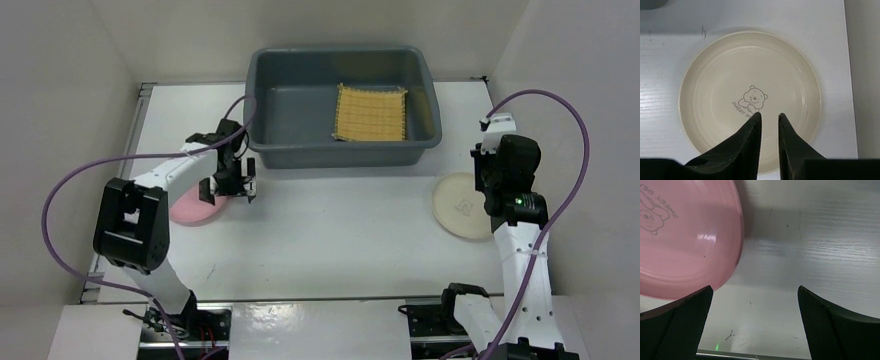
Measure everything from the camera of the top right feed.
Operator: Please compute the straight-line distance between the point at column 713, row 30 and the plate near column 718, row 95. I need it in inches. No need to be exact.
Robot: Looks like 4 in.
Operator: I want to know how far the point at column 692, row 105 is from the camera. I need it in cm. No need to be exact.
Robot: Its depth is about 34 cm.
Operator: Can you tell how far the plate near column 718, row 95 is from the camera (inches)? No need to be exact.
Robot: Maybe 14 in.
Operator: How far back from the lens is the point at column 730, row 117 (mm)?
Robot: About 350 mm.
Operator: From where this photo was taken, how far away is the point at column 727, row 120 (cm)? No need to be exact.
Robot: Around 35 cm.
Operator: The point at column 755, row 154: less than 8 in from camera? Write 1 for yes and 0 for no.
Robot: 1
